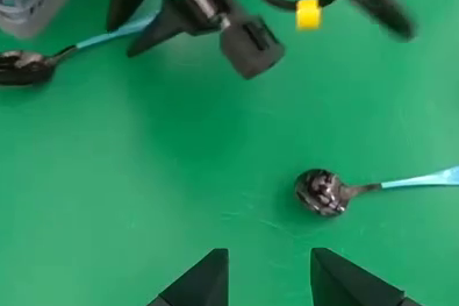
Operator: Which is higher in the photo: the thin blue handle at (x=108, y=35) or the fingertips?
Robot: the thin blue handle at (x=108, y=35)
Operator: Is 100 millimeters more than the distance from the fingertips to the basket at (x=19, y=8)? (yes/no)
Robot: no
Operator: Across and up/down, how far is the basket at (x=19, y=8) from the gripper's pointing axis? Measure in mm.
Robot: left 178 millimeters, then up 95 millimeters
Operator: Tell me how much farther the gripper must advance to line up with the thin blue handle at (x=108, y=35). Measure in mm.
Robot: 246 millimeters
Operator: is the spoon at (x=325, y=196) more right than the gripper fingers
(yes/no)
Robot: yes
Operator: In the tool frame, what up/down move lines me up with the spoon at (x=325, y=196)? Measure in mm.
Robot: down 42 millimeters
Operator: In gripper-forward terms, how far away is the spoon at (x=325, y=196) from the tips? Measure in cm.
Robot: 18.1 centimeters
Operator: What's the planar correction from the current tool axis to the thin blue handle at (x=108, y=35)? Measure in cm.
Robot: left 12.4 centimeters, then up 7.8 centimeters
